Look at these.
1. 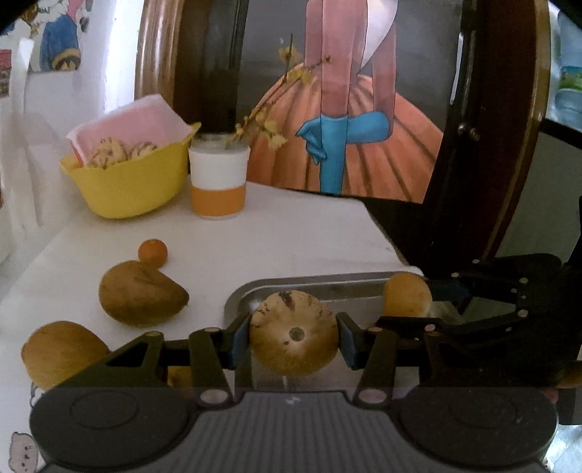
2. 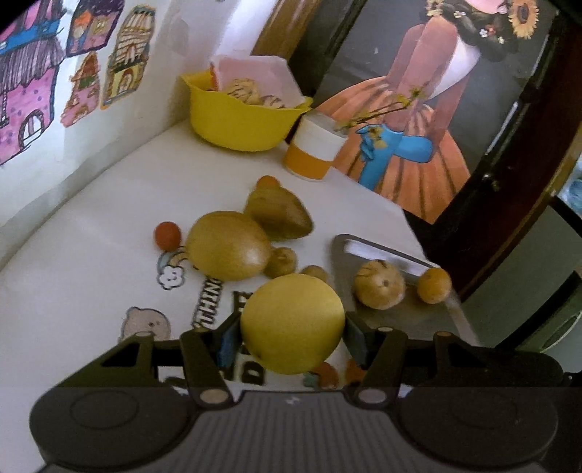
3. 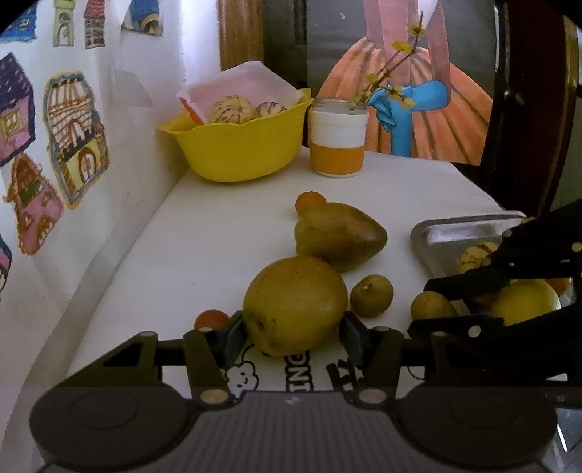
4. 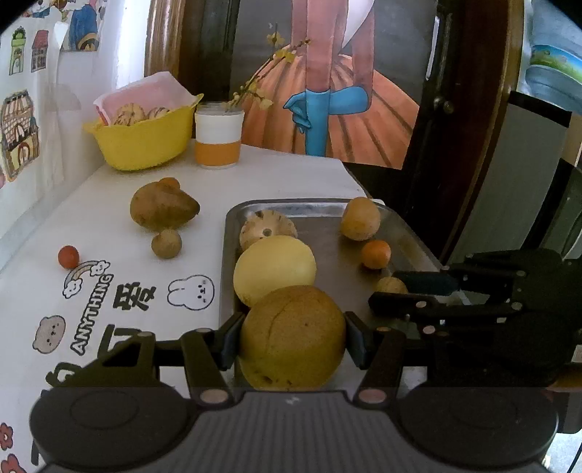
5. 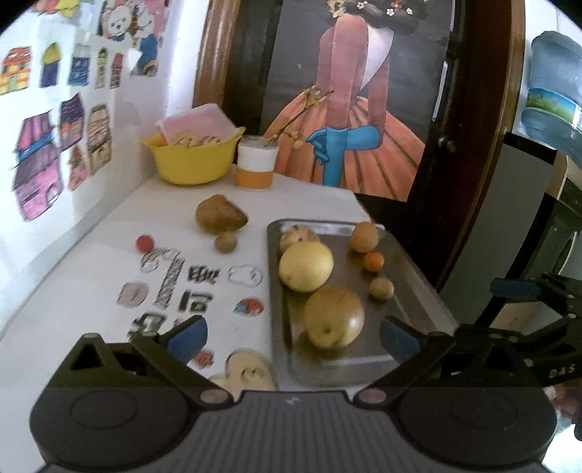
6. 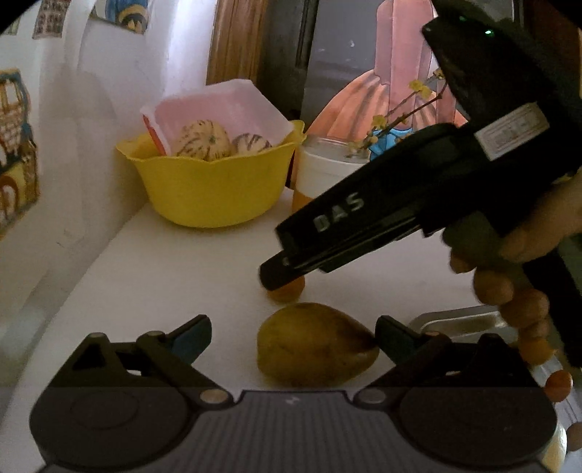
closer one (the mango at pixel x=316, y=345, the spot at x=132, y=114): The mango at pixel x=316, y=345
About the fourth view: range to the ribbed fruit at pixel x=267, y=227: 23 cm
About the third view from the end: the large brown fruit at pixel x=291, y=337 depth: 12 cm
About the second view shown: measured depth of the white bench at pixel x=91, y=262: 16 cm
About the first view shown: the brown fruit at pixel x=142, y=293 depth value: 17 cm
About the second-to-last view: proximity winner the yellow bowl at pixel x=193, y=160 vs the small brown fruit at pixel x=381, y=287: The small brown fruit
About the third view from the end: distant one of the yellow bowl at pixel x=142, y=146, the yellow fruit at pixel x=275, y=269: The yellow bowl
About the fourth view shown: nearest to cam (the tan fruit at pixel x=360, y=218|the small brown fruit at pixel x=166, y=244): The small brown fruit
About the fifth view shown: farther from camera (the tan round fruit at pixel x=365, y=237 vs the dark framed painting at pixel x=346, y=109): The dark framed painting
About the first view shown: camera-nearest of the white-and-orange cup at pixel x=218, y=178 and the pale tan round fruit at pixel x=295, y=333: The pale tan round fruit
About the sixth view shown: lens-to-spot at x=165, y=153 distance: 21 cm
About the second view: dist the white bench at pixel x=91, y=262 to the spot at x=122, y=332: 6 cm
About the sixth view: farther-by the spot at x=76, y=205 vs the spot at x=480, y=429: 14 cm
